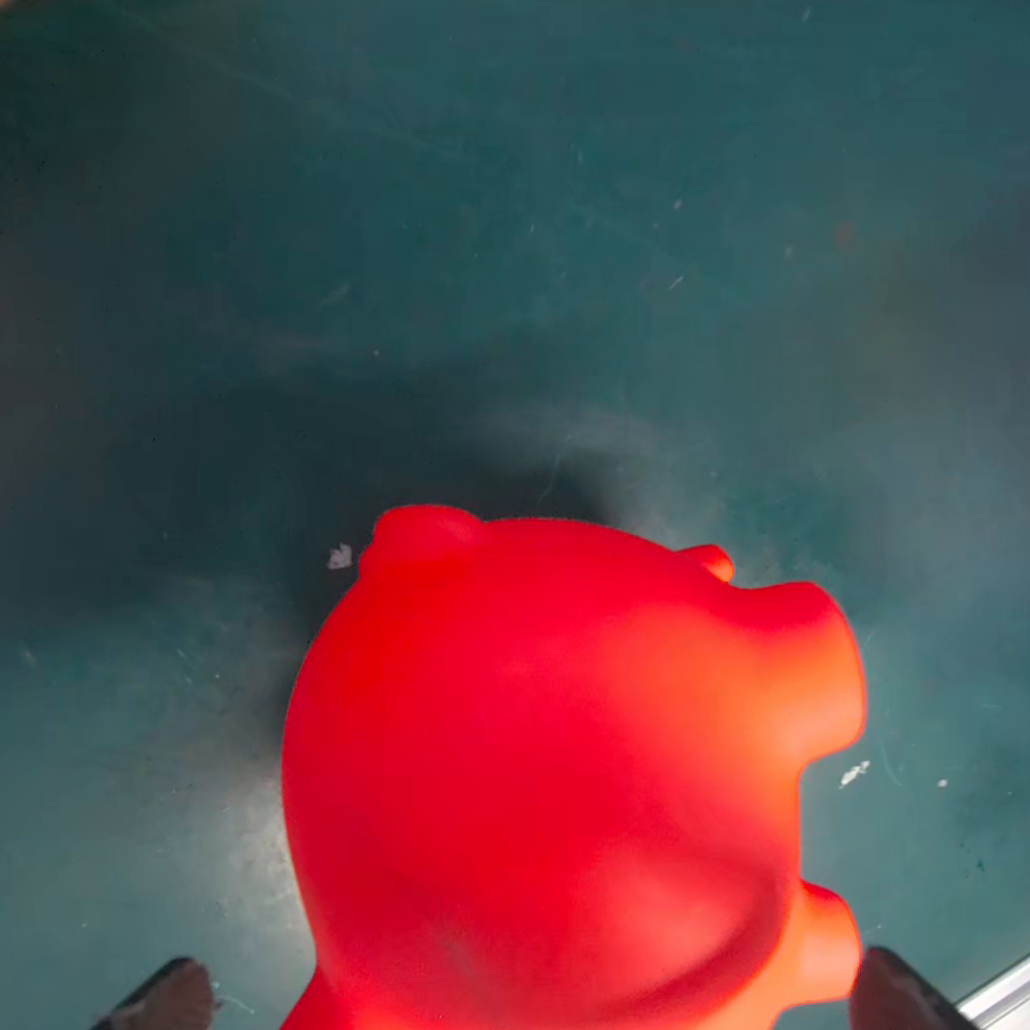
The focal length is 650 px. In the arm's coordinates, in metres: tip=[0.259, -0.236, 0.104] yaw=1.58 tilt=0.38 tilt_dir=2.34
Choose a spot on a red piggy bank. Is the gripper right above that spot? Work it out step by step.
Red piggy bank: at (565, 713)
Going straight down, the gripper lands at: (528, 939)
Error right in the image ≈ 0.008 m
Error up in the image ≈ 0.029 m
Image right, in the arm's axes = (cos(yaw), sin(yaw)) = (cos(1.58), sin(1.58)) = (-0.009, 1.000)
Image up, in the arm's axes = (-sin(yaw), cos(yaw)) = (-1.000, -0.009)
Move = error right × image right + error up × image up = 0.008 × (-0.009, 1.000) + 0.029 × (-1.000, -0.009) = (-0.029, 0.008) m
Target = tip + move = (0.259, -0.236) + (-0.029, 0.008) = (0.230, -0.228) m
Length of the move = √((-0.029)² + 0.008²) = 0.030 m
Lined up (within 0.02 m)? 0.030 ≥ 0.02, so no
